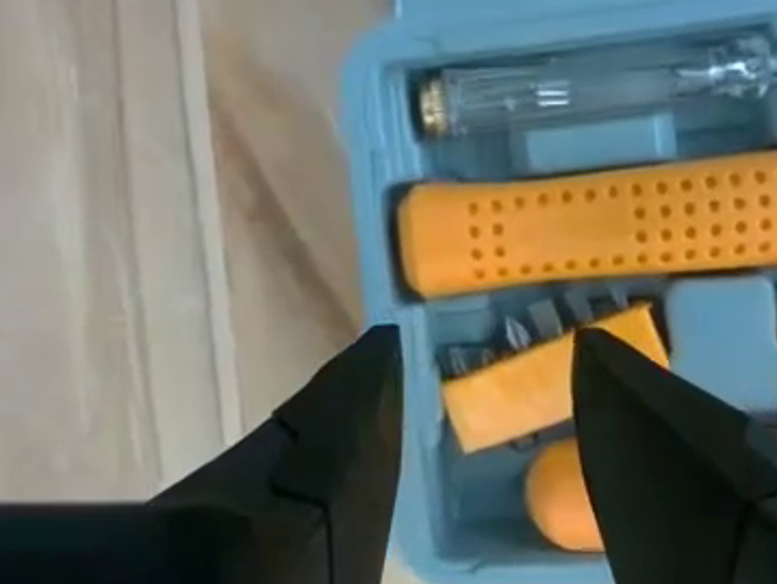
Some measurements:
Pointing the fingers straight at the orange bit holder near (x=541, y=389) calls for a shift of 1.0 cm right and 2.5 cm down.
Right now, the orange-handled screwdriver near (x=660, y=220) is 5.2 cm from the gripper tips.
